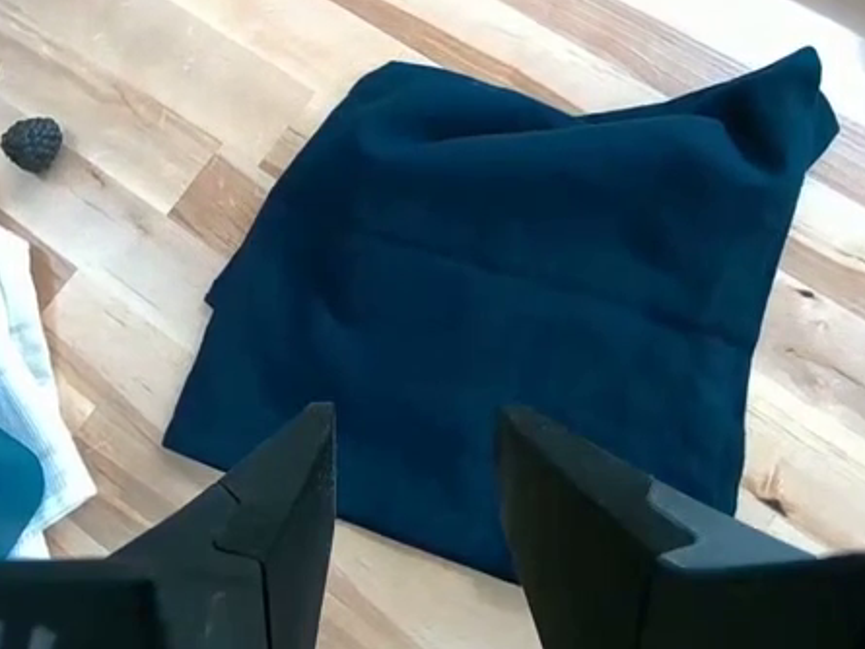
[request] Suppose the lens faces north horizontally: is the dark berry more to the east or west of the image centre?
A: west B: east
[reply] A
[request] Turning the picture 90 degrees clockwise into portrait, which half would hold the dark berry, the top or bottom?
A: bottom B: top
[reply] B
